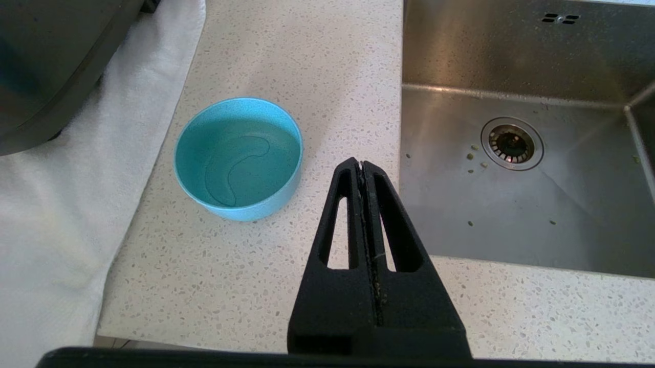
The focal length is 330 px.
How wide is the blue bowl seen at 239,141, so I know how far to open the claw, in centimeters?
11.4 cm
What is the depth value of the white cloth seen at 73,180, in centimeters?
32.9 cm
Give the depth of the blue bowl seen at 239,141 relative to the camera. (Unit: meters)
0.336 m
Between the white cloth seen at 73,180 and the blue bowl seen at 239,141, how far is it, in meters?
0.170 m
